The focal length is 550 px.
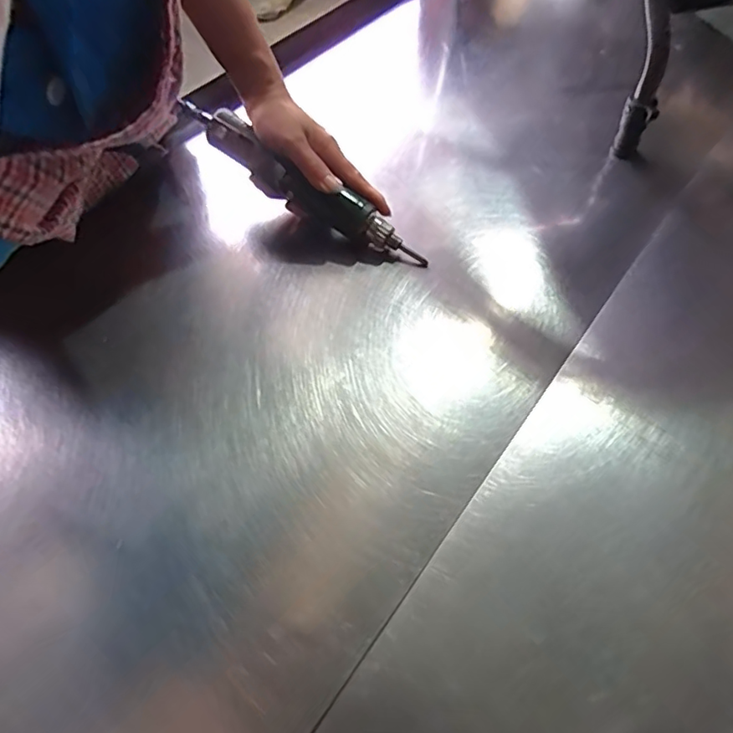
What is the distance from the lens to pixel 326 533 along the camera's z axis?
390 millimetres

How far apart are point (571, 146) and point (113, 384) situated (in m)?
0.55

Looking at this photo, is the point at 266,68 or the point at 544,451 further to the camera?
the point at 266,68

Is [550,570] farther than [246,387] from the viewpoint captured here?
No

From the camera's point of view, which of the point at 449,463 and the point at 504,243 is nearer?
the point at 449,463

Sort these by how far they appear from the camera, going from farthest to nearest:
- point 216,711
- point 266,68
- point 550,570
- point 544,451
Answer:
point 266,68
point 544,451
point 550,570
point 216,711

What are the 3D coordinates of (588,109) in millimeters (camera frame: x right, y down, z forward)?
(270, -312, 674)

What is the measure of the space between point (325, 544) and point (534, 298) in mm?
290

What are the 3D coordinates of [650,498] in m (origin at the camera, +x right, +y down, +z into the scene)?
(0.205, 0.095, 0.401)

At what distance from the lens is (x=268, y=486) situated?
1.342 ft

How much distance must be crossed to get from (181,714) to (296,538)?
0.397 ft

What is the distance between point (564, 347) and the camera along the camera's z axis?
0.48 m

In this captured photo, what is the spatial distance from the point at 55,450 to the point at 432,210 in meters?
0.41

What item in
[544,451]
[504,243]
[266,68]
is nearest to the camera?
[544,451]

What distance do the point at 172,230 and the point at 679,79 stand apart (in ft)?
2.57

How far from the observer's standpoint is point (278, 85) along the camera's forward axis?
50.3cm

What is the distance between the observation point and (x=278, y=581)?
372 mm

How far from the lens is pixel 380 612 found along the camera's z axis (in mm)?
359

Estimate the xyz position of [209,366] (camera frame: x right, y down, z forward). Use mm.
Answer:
(-132, 0, 468)

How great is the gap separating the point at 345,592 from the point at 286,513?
6.9cm

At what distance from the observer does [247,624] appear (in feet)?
1.17

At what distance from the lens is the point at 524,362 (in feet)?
1.55

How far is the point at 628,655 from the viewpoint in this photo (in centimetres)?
34.7
